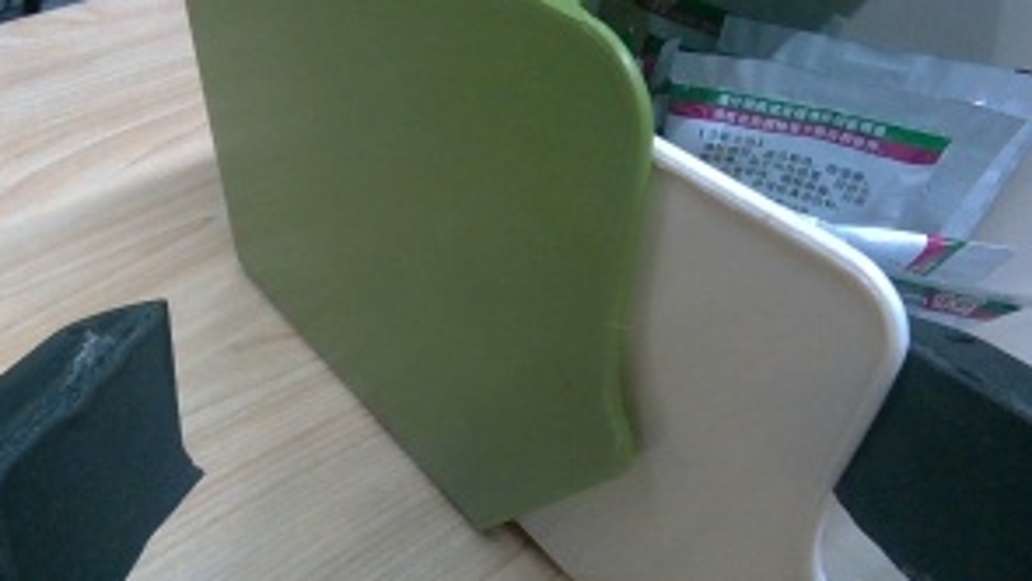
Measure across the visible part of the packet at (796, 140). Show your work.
Physical size ~ 6.6 cm
Edge pixels: (666, 113), (998, 183)
Size in pixels = sqrt((998 - 666)**2 + (183 - 113)**2) = 339 px
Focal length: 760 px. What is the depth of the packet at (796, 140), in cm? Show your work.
Depth = focal length * physical size / size in pixels = 760 * 6.6 / 339 = 14.8 cm
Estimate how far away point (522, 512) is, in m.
0.159
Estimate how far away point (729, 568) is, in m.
0.112
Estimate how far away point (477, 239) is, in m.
0.126
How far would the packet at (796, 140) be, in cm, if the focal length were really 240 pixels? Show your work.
Depth = focal length * physical size / size in pixels = 240 * 6.6 / 339 = 4.7 cm
